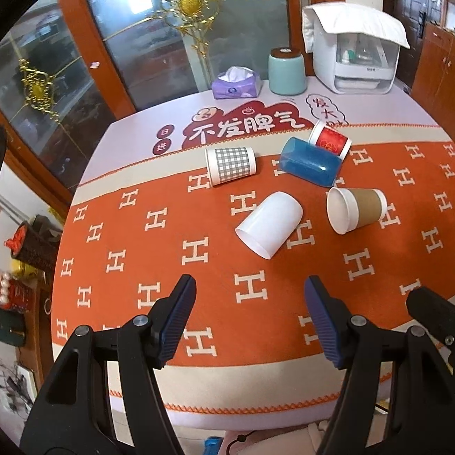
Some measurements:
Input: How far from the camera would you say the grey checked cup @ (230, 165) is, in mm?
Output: roughly 375 millimetres
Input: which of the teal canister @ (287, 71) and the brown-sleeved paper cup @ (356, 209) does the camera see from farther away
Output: the teal canister
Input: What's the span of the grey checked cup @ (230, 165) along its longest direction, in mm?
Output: roughly 89 millimetres
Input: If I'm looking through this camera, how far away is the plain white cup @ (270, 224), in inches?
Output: roughly 12.0 inches
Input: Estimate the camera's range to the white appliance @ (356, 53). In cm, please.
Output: roughly 43.6 centimetres
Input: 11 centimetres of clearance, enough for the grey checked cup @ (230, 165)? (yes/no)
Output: yes
